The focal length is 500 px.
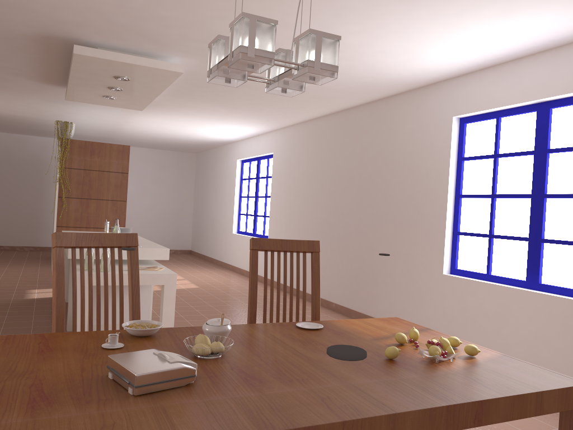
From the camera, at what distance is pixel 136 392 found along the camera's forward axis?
45.1 inches

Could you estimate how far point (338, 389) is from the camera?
4.17ft

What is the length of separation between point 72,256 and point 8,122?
846cm

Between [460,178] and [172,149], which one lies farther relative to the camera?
[172,149]

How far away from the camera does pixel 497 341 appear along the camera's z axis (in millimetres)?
3934

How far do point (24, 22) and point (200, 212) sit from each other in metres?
8.13

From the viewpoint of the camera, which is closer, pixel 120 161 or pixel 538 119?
pixel 538 119

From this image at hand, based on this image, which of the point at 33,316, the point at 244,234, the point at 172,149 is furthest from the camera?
the point at 172,149

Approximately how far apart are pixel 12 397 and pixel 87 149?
629cm

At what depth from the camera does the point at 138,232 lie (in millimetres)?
11785

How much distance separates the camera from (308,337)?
1.79 meters

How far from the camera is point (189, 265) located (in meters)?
10.0

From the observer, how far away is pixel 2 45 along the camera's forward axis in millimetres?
4361

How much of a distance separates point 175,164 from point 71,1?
8.91 m

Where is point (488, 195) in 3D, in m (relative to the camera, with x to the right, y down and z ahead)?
(1.71, -0.16, 4.21)

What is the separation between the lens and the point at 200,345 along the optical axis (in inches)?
58.1

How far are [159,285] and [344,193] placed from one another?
3104 millimetres

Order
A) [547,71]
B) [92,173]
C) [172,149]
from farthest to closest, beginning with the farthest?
[172,149]
[92,173]
[547,71]

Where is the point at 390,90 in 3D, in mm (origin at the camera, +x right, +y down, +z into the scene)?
(1066, -1278, 5094)

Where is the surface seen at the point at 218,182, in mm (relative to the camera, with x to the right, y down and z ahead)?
(-1455, -701, 10620)

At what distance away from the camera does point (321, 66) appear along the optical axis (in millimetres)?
1403

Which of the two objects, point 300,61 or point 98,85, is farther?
point 98,85

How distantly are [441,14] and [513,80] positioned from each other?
3.77 ft
